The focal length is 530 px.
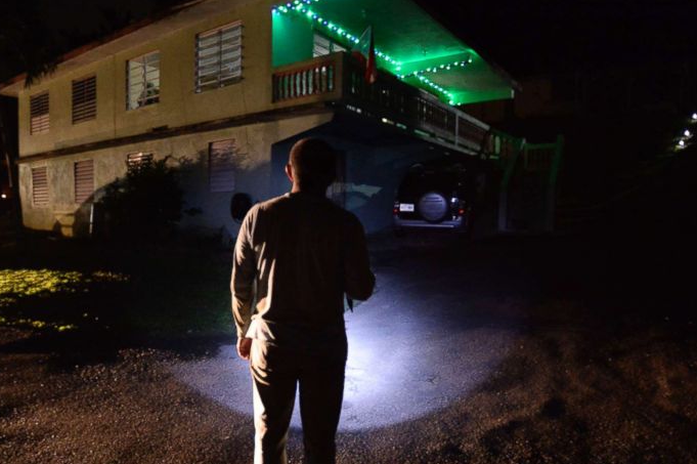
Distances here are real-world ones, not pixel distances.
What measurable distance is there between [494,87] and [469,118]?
5.07 metres

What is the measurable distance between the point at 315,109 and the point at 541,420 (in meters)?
8.91

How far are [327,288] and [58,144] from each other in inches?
774

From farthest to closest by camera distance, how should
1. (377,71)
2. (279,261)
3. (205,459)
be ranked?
(377,71) > (205,459) > (279,261)

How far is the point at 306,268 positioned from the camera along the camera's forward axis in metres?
2.40

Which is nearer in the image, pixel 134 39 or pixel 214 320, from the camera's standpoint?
pixel 214 320

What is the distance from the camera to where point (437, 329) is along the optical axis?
610 cm

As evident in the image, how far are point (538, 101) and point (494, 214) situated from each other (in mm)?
15348

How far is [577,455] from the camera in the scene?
11.3ft

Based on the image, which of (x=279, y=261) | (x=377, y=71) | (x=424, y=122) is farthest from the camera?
(x=424, y=122)

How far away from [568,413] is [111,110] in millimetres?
16559

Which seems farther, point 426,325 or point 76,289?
point 76,289

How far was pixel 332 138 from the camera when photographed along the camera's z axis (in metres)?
13.5

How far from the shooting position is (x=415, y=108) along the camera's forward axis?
14410mm

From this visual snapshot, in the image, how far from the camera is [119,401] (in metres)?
4.09

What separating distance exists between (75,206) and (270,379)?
18.0 m

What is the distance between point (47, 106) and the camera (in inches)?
773

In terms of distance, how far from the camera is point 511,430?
3751 millimetres

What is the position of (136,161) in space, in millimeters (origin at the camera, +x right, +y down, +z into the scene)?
(-6408, -2135, 15801)

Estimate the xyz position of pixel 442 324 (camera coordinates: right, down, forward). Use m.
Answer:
(1.09, 1.07, 6.27)

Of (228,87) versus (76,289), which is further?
(228,87)

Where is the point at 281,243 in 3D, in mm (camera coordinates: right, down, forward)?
(-304, 52, 2406)

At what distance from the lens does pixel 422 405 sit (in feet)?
13.7
